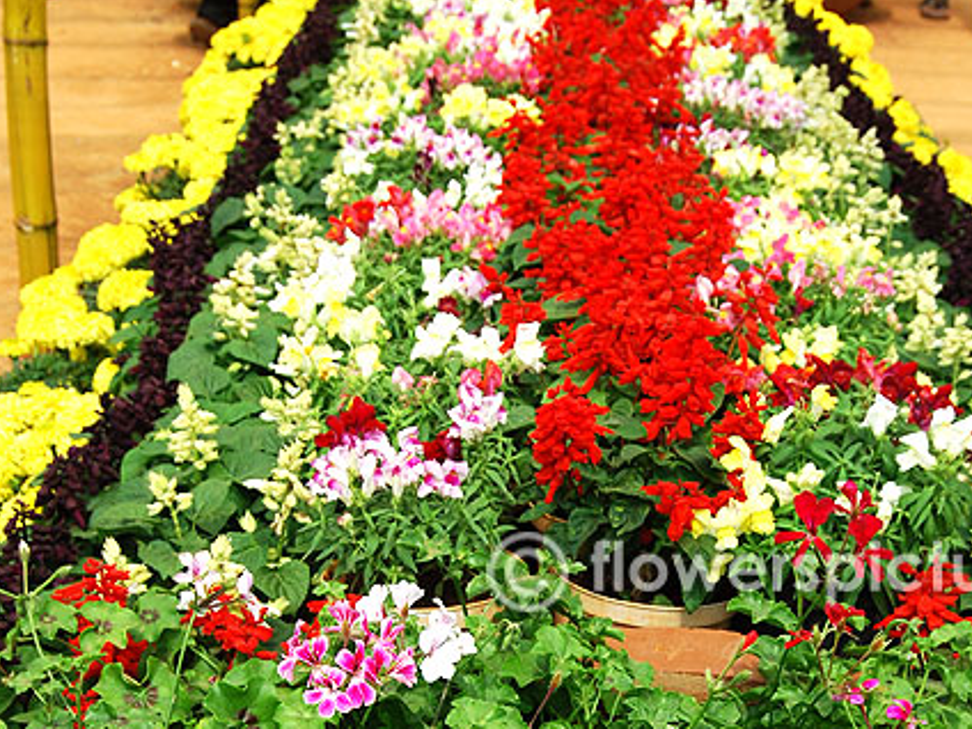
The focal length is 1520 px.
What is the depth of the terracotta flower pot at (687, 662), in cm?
251.0
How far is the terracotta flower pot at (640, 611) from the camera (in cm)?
268.2
